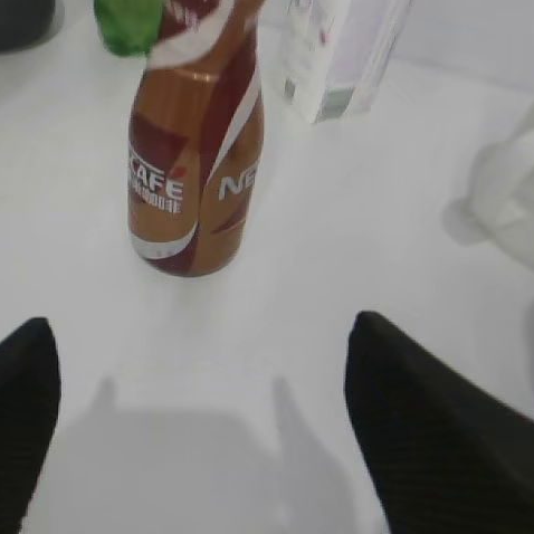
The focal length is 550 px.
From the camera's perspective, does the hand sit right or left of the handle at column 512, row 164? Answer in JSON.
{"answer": "left"}
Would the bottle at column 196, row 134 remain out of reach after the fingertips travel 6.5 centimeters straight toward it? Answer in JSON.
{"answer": true}
